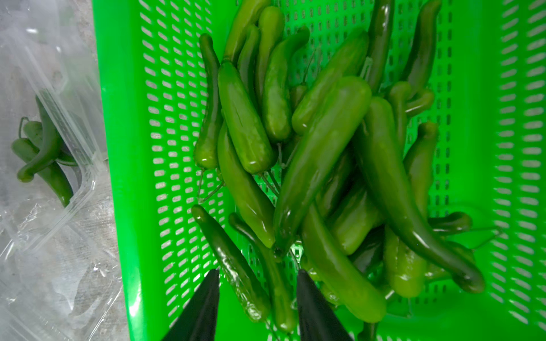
position of the pepper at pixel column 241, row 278 wrt camera, x right, y down, z forward, units inches?
[-0.6, 3.1, 5.9]
